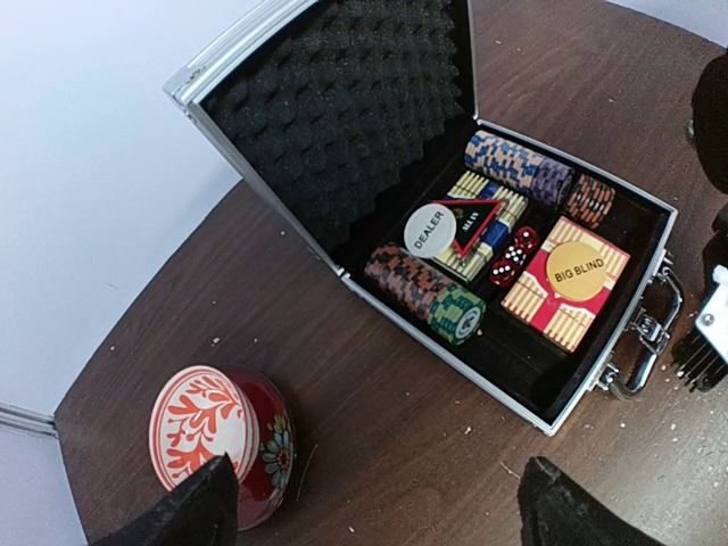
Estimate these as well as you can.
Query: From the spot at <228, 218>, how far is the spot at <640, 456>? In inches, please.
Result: 19.7in
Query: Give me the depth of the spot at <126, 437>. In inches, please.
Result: 14.9in
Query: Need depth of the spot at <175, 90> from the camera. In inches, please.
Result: 5.4in
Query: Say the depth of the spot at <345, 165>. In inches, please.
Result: 10.4in
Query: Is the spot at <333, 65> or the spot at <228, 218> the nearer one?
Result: the spot at <333, 65>
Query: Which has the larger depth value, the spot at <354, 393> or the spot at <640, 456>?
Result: the spot at <354, 393>
